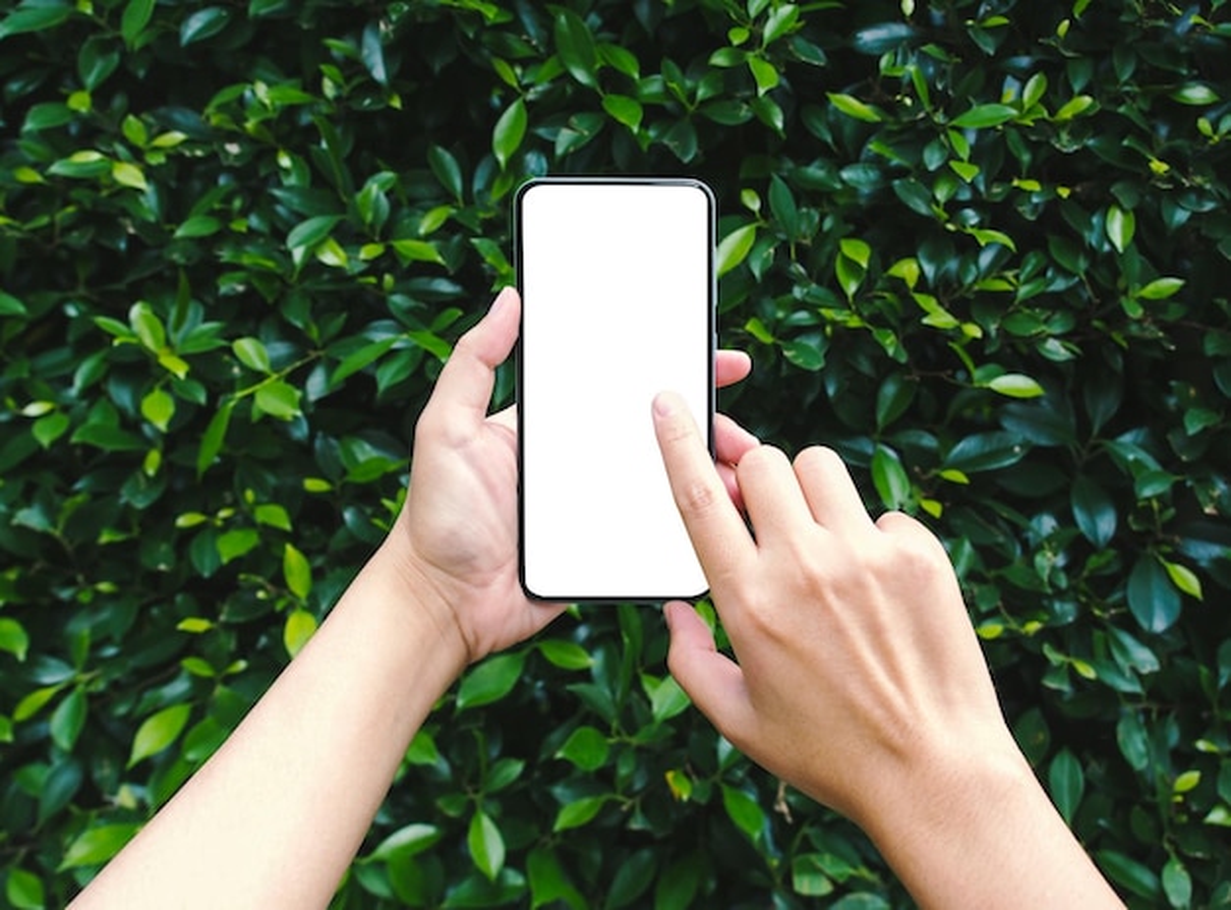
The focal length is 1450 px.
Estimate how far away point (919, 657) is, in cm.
42.9
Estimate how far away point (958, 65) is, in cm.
65.1
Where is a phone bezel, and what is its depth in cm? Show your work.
Location: (522, 390)
Edges: (585, 602), (632, 177)
Size in pixels = sqrt((632 - 585)^2 + (602 - 177)^2) = 428 px
Actual size: about 15.8 cm
Distance from the camera = focal length * actual size / size in pixels = 1450 * 15.8 / 428 = 53.5 cm
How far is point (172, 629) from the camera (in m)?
0.674
